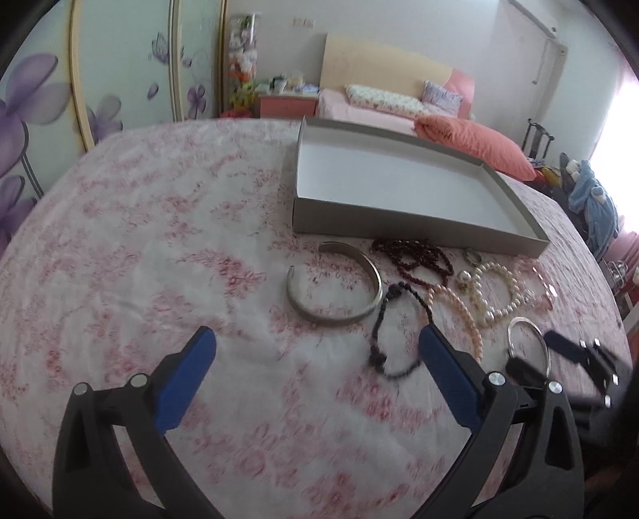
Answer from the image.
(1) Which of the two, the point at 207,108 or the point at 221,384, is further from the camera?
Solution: point at 207,108
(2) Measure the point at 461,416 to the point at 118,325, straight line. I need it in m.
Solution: 0.201
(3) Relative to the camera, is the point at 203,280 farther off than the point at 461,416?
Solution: yep
